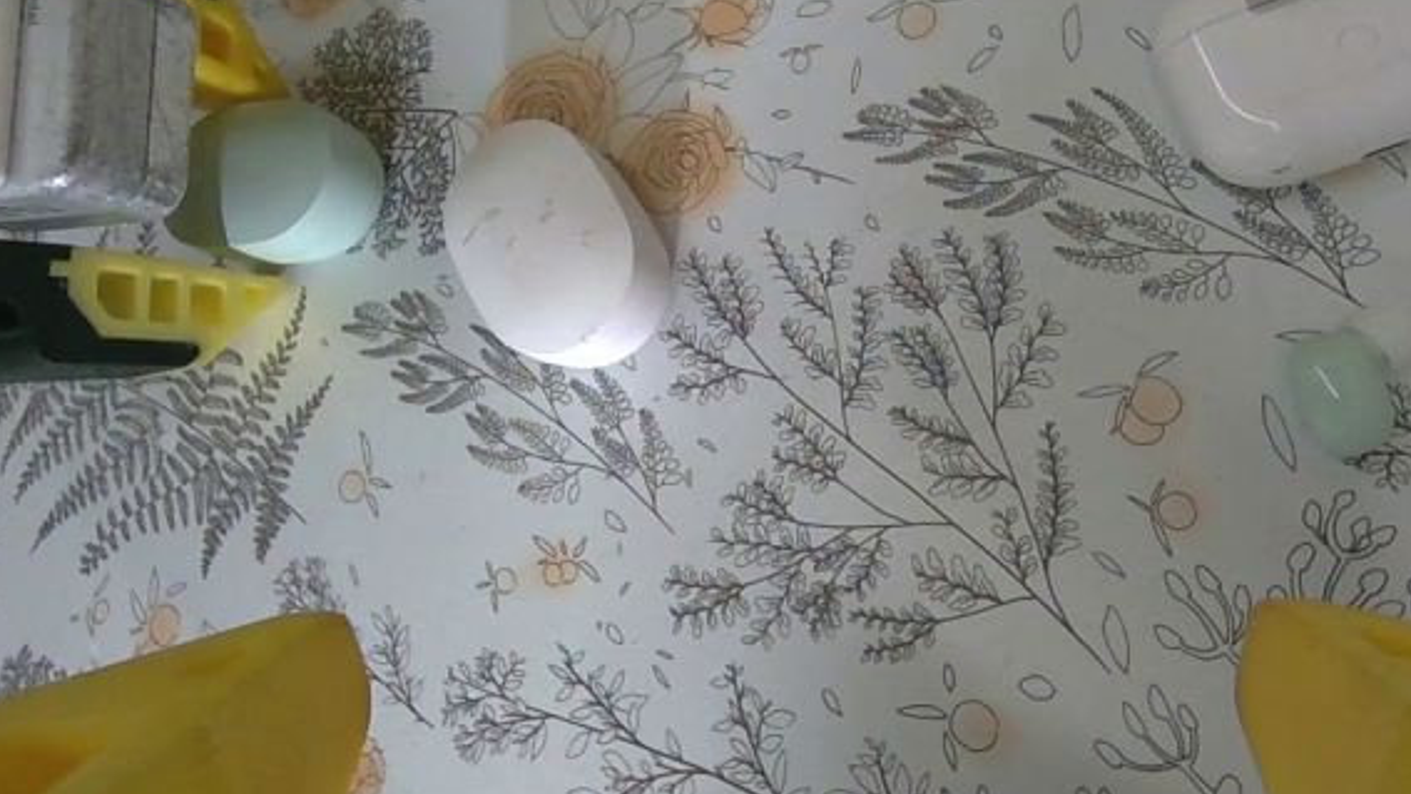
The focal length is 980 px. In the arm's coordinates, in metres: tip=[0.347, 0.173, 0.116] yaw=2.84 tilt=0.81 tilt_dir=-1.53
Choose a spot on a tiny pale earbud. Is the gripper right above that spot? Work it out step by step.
Tiny pale earbud: at (1337, 394)
Where the gripper would land: (975, 626)
Gap right in the image ≈ 0.068 m
Gap up in the image ≈ 0.039 m
Image right, in the arm's axes = (cos(yaw), sin(yaw)) = (cos(2.84), sin(2.84)) = (-0.955, 0.297)
Image up, in the arm's axes = (-sin(yaw), cos(yaw)) = (-0.297, -0.955)
Move = gap right × image right + gap up × image up = 0.068 × (-0.955, 0.297) + 0.039 × (-0.297, -0.955) = (-0.077, -0.017) m
New position = tip + move = (0.347, 0.173) + (-0.077, -0.017) = (0.270, 0.156) m
Distance to move = √((-0.077)² + (-0.017)²) = 0.079 m
Lined up (within 0.02 m)? 0.079 ≥ 0.02, so no
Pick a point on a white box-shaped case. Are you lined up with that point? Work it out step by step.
White box-shaped case: at (1345, 38)
Where the gripper would land: (975, 626)
Gap right in the image ≈ 0.076 m
Gap up in the image ≈ 0.097 m
Image right, in the arm's axes = (cos(yaw), sin(yaw)) = (cos(2.84), sin(2.84)) = (-0.955, 0.297)
Image up, in the arm's axes = (-sin(yaw), cos(yaw)) = (-0.297, -0.955)
Move = gap right × image right + gap up × image up = 0.076 × (-0.955, 0.297) + 0.097 × (-0.297, -0.955) = (-0.101, -0.070) m
New position = tip + move = (0.347, 0.173) + (-0.101, -0.070) = (0.246, 0.103) m
Distance to move = √((-0.101)² + (-0.070)²) = 0.123 m
Lined up (within 0.02 m)? 0.123 ≥ 0.02, so no
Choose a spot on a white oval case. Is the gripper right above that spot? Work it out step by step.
White oval case: at (563, 245)
Where the gripper would land: (975, 626)
Gap right in the image ≈ -0.077 m
Gap up in the image ≈ 0.079 m
Image right, in the arm's axes = (cos(yaw), sin(yaw)) = (cos(2.84), sin(2.84)) = (-0.955, 0.297)
Image up, in the arm's axes = (-sin(yaw), cos(yaw)) = (-0.297, -0.955)
Move = gap right × image right + gap up × image up = -0.077 × (-0.955, 0.297) + 0.079 × (-0.297, -0.955) = (0.050, -0.098) m
New position = tip + move = (0.347, 0.173) + (0.050, -0.098) = (0.397, 0.075) m
Distance to move = √(0.050² + (-0.098)²) = 0.110 m
Lined up (within 0.02 m)? 0.110 ≥ 0.02, so no
